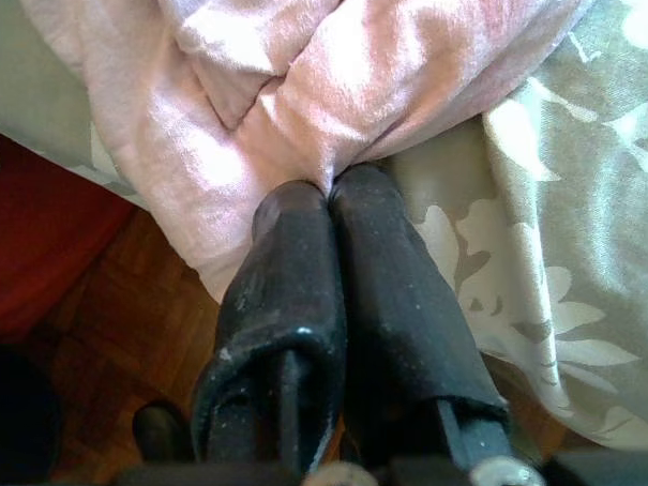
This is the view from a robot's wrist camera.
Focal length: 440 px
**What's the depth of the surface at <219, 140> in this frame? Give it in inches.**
About 3.9 in

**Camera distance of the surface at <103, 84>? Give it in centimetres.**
About 10.2 cm

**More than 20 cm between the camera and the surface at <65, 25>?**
No

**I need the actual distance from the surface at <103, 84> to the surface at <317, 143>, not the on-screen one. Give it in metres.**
About 0.059 m

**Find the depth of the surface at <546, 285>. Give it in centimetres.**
About 9.1 cm

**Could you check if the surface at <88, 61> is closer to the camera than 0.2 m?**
Yes

